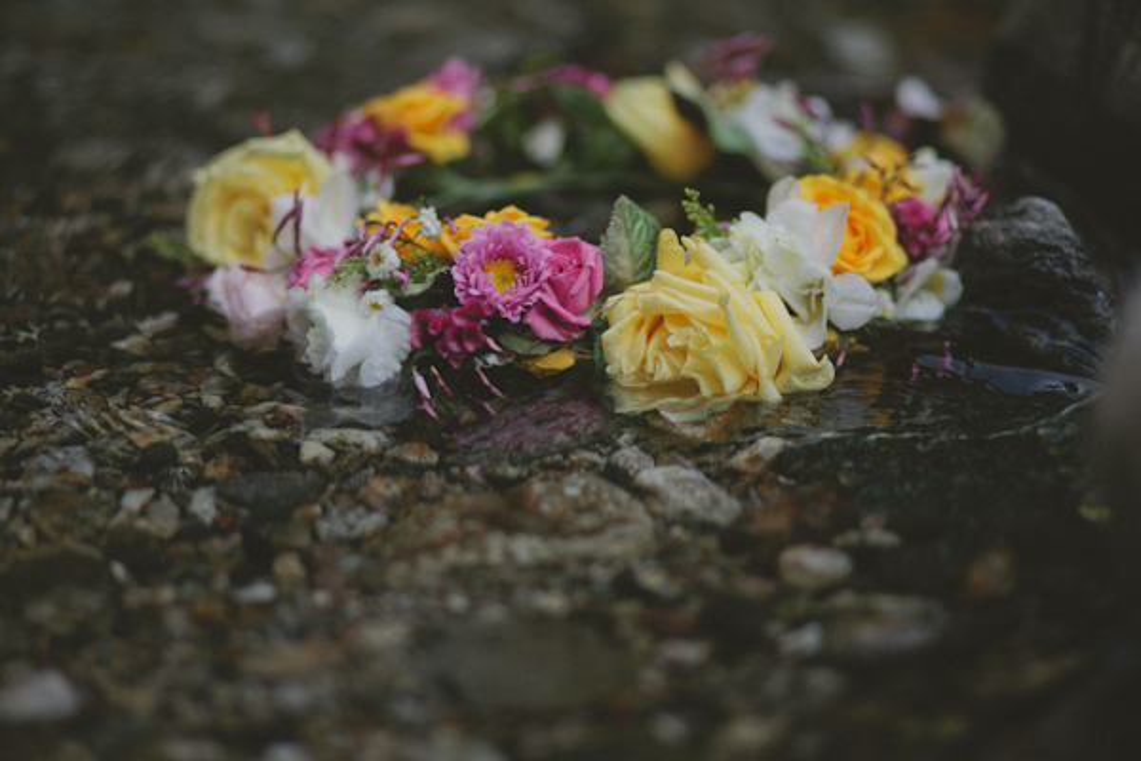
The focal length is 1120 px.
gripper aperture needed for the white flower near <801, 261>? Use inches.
2 inches

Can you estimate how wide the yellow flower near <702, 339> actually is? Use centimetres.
6 centimetres

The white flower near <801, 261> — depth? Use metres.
0.32 metres

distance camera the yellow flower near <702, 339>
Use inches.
12 inches

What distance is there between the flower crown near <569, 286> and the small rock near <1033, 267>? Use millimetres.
148 millimetres

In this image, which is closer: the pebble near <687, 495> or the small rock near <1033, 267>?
the pebble

